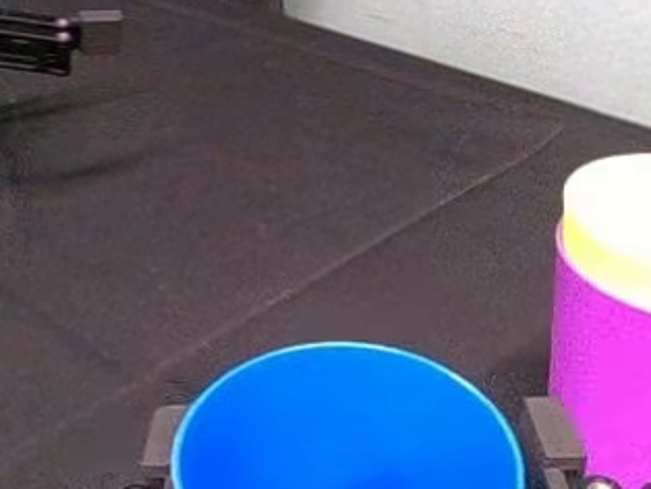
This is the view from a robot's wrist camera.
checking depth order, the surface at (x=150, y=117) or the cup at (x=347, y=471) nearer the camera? I'd say the cup at (x=347, y=471).
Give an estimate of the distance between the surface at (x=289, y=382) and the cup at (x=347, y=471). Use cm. 2.9 cm
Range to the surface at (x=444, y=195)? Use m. I'd estimate 0.407 m.
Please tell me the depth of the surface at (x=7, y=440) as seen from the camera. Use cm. 25.8 cm, roughly.
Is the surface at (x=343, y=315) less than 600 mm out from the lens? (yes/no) yes
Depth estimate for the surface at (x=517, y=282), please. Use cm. Its depth is about 34.3 cm.
